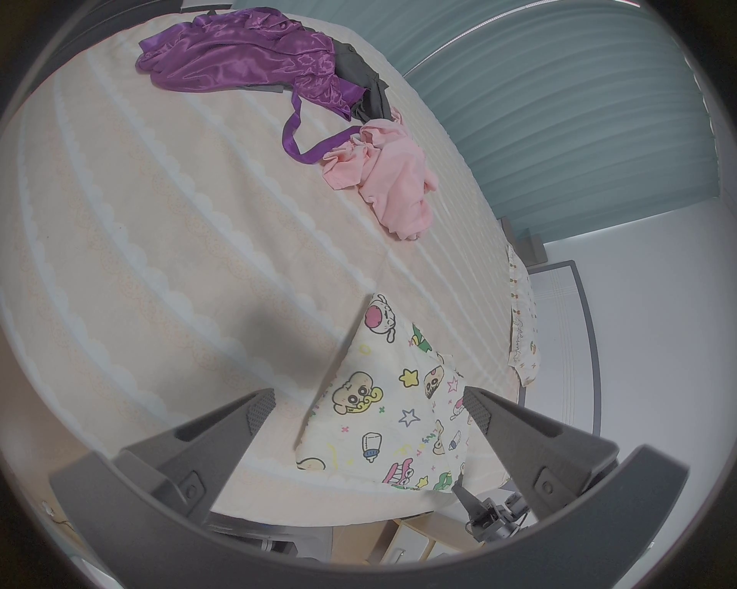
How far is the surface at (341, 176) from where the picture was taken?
The surface at (341, 176) sits 254 millimeters from the camera.

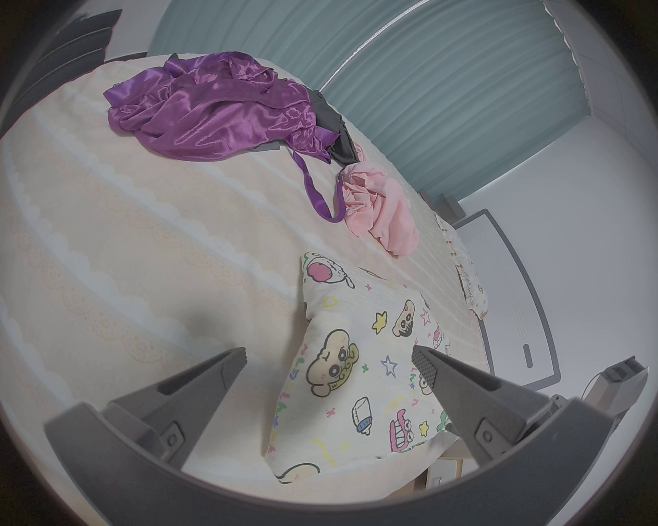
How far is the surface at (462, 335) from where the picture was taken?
The surface at (462, 335) sits 528 millimeters from the camera.

